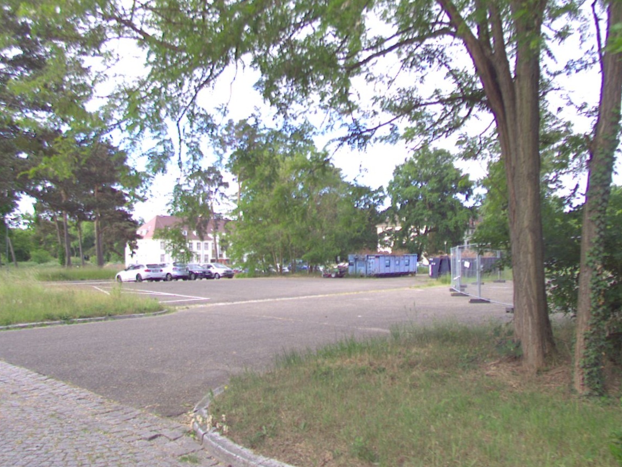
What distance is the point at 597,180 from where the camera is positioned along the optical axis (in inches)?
201

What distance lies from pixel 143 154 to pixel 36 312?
11243mm

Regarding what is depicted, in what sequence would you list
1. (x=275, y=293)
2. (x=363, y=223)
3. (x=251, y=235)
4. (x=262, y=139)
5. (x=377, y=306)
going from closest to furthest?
(x=262, y=139), (x=363, y=223), (x=377, y=306), (x=275, y=293), (x=251, y=235)

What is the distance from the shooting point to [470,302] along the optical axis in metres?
19.4

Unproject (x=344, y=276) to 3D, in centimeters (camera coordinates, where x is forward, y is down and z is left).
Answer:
(3976, 307, -249)

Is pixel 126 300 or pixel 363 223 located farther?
pixel 126 300

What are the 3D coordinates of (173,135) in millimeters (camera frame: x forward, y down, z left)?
(4817, -849, 1224)

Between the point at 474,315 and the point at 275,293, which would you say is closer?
the point at 474,315

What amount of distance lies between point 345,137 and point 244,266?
36574 millimetres

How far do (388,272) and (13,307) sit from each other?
30.9 metres

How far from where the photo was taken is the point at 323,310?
56.4 feet

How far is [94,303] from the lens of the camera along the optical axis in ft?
51.3

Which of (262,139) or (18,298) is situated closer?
(262,139)

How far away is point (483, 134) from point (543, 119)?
3198 millimetres

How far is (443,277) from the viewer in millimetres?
33488

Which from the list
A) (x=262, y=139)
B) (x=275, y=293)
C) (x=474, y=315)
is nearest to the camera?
(x=262, y=139)

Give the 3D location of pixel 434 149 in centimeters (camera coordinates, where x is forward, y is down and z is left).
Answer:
(973, -146, -221)

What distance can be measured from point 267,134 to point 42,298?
43.8 ft

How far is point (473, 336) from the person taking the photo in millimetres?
8061

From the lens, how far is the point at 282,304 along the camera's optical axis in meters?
19.8

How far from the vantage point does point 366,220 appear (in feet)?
22.9

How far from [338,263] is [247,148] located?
36216 mm

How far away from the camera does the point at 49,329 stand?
1334 centimetres
